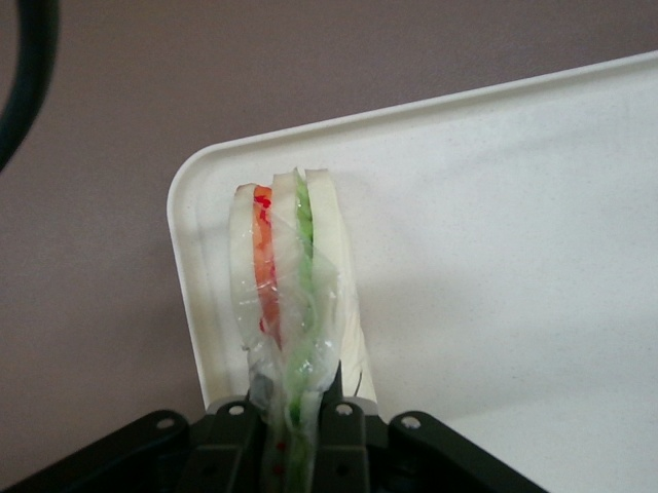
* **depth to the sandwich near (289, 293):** 14.1 cm.
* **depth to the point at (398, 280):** 20.6 cm.
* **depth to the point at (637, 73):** 18.6 cm.
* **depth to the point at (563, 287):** 19.6 cm.
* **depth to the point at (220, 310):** 21.8 cm.
